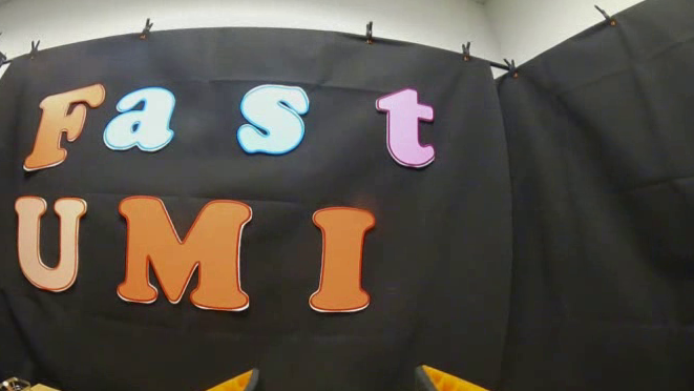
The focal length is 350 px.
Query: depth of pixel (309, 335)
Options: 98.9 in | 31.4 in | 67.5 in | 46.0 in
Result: 31.4 in
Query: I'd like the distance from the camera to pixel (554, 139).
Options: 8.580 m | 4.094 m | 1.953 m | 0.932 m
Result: 0.932 m
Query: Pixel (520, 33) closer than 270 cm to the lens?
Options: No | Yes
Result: Yes
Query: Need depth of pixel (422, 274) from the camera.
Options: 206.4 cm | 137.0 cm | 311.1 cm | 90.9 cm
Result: 90.9 cm
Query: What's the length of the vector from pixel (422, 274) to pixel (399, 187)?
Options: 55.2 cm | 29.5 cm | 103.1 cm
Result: 29.5 cm
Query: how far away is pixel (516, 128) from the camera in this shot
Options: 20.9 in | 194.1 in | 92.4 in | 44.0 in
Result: 44.0 in
